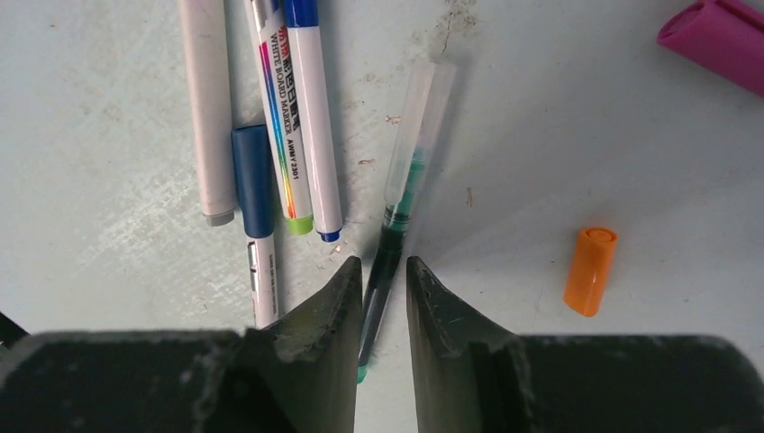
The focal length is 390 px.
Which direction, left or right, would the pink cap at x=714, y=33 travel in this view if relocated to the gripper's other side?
left
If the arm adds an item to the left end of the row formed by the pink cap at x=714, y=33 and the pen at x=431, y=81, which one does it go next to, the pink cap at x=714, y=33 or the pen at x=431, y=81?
the pen
